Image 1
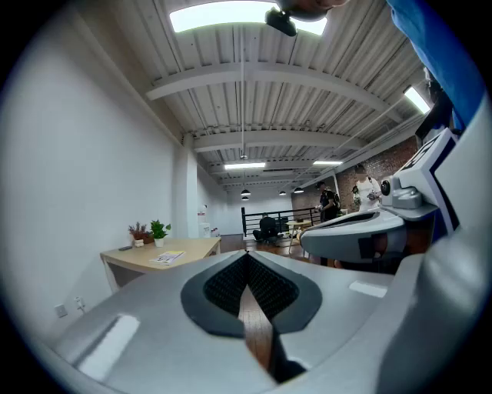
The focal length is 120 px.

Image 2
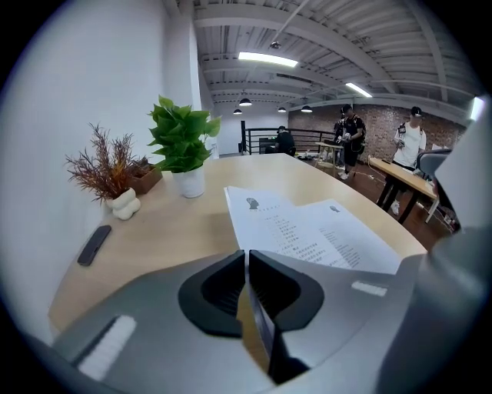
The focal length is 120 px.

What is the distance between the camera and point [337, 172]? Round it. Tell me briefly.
2.5 m.
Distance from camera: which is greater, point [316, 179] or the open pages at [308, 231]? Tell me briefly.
Point [316, 179] sits farther back.
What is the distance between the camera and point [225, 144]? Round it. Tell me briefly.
Looks like 5.3 m.
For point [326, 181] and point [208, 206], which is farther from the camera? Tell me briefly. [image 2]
Point [326, 181] is further.
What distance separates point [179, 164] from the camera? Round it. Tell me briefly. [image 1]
The camera is 2.3 m from point [179, 164].
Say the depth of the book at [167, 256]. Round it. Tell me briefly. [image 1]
The camera is 0.7 m from the book at [167, 256].
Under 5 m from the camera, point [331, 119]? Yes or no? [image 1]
yes
